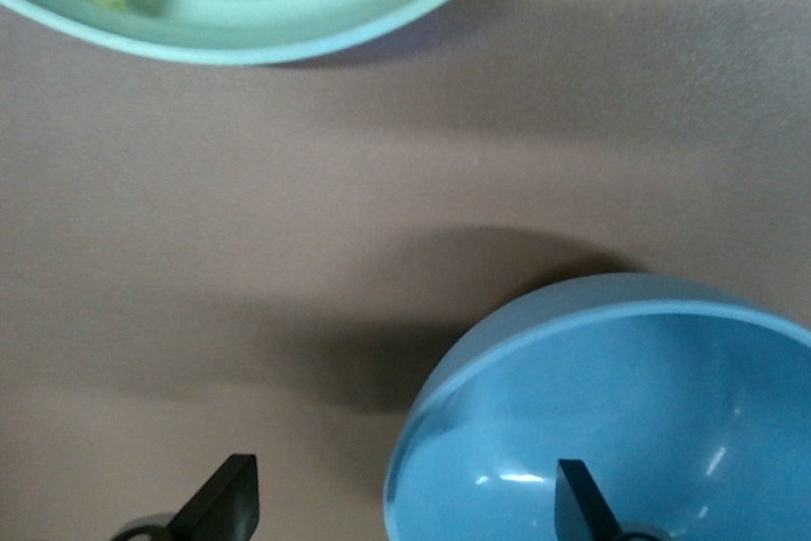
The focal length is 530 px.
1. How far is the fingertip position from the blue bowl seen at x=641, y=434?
8.9 centimetres
